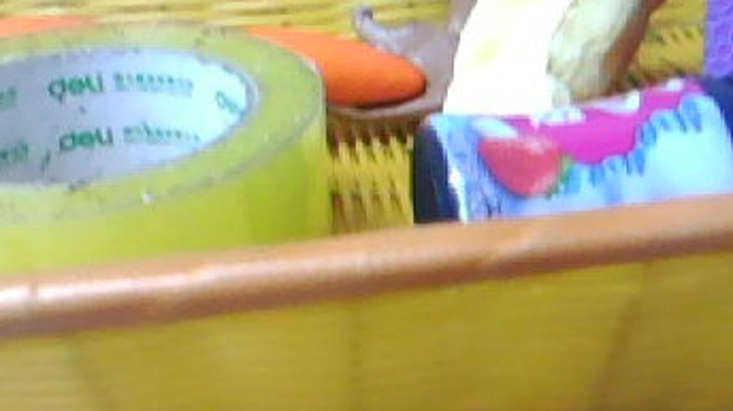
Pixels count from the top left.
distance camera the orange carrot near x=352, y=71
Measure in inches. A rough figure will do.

13

